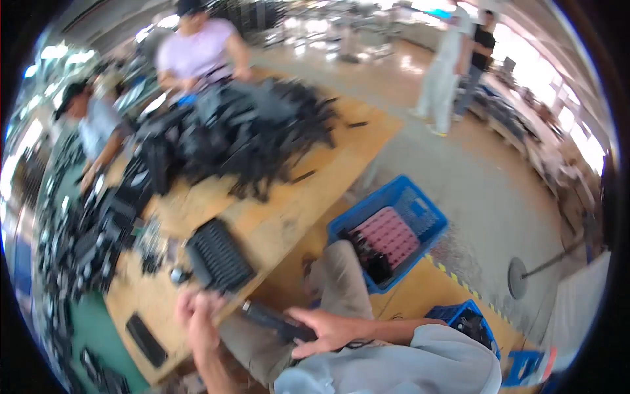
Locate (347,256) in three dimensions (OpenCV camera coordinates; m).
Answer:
(0.137, 0.197, 0.692)

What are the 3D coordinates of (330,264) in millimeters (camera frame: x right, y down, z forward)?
(74, 228, 692)

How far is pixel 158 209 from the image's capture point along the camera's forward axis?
0.498 m

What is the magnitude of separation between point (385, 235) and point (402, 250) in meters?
0.149

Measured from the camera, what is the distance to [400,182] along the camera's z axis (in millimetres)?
1121

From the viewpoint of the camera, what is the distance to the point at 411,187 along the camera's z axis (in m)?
1.085

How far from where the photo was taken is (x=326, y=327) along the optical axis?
0.976 feet

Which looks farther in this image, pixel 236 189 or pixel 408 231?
pixel 408 231

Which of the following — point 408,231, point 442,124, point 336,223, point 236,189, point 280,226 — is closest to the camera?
point 280,226

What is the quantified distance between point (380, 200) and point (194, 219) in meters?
0.961

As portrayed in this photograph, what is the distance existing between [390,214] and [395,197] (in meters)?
0.147

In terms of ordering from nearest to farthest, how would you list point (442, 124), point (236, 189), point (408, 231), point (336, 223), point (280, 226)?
point (280, 226) → point (236, 189) → point (336, 223) → point (408, 231) → point (442, 124)

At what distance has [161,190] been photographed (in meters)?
0.524

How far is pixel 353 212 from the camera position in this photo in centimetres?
101.1

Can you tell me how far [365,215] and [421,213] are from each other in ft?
1.189

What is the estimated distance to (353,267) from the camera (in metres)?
0.667

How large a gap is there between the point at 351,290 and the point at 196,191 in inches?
22.35

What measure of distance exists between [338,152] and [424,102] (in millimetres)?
1669

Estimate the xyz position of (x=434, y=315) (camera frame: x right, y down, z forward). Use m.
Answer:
(0.696, 0.639, 0.827)

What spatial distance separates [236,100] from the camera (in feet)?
1.659

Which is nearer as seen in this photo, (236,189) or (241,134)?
(241,134)

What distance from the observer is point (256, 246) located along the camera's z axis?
44.4 cm
